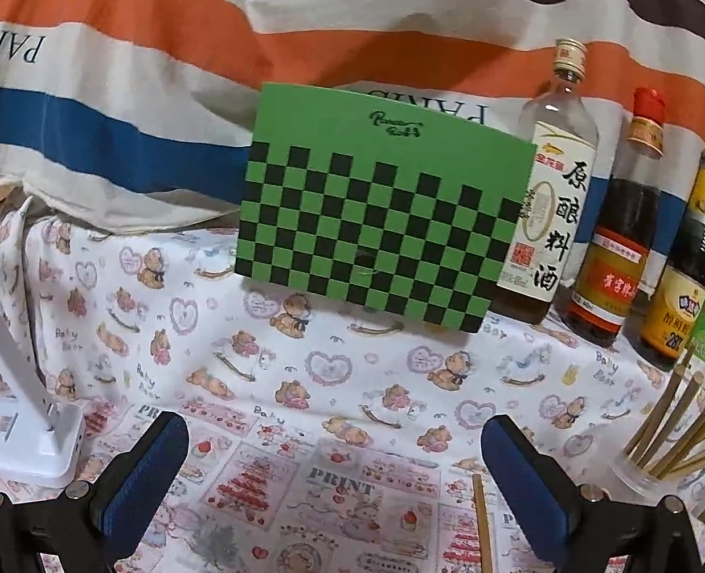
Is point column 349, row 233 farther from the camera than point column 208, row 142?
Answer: No
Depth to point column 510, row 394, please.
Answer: ~10.3 in
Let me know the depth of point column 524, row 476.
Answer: ~3.0 in
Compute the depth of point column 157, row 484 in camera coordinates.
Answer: ~2.9 in
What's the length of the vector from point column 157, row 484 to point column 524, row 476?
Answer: ~4.0 in
